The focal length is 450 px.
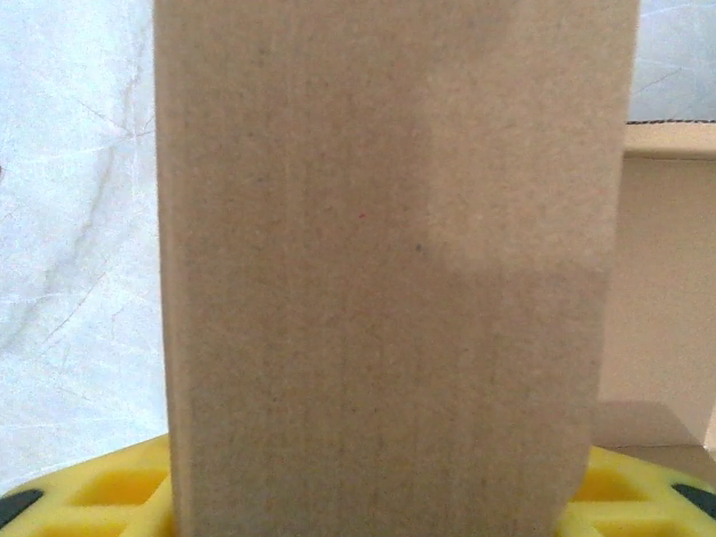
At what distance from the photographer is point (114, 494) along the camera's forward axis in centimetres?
6.9

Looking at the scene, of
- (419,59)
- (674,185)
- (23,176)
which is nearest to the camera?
(419,59)

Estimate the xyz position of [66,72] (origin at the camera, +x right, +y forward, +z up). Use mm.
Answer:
(-119, 180, 80)

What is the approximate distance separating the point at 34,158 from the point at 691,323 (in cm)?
30.6

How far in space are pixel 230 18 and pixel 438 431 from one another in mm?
50

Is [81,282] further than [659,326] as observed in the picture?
No

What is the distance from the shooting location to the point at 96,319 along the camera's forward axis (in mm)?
194

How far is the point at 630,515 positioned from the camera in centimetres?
5.8

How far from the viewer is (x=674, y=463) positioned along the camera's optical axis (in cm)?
21.8

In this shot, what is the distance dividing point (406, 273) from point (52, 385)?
21.0 centimetres

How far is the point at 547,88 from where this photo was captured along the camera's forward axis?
0.05m

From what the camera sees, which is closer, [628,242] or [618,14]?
[618,14]

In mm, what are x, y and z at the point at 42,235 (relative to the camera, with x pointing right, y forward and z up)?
(-134, 187, 14)

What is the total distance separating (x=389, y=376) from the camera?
51 mm

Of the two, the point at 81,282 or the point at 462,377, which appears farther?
the point at 81,282

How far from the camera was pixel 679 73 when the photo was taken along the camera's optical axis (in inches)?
7.96

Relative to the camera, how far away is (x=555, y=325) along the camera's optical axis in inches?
2.00

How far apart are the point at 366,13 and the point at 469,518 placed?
5.8cm

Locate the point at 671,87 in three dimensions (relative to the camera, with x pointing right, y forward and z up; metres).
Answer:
(0.141, 0.203, 0.081)

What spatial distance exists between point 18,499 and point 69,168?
0.532 feet

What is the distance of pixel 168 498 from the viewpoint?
60mm

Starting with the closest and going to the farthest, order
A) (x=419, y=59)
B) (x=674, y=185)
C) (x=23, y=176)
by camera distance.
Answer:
1. (x=419, y=59)
2. (x=23, y=176)
3. (x=674, y=185)

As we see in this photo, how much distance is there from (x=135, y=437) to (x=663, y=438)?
256 mm
